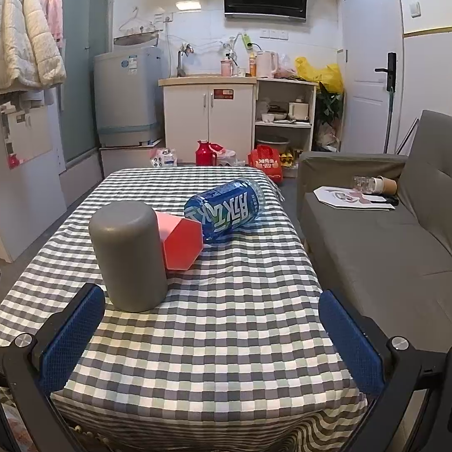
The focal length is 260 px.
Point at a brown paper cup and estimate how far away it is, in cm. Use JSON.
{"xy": [386, 184], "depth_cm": 96.9}
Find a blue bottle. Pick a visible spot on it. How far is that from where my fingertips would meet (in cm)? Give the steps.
Where the fingertips would meet: at (215, 282), depth ~ 12.9 cm
Blue bottle: at (226, 205), depth ~ 34.6 cm
Ahead = object depth - fingertip depth = 34.6 - 12.9 = 21.7 cm
Right of the fingertips ~ 1.6 cm
Down from the fingertips ~ -4.5 cm
Distance = sqrt(ahead**2 + right**2 + down**2) = sqrt(21.7**2 + 1.6**2 + (-4.5)**2) = 22.2 cm
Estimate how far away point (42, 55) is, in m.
0.83
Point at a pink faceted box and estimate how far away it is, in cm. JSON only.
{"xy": [182, 240], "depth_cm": 29.5}
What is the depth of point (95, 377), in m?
0.17
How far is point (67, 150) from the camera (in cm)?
161.6
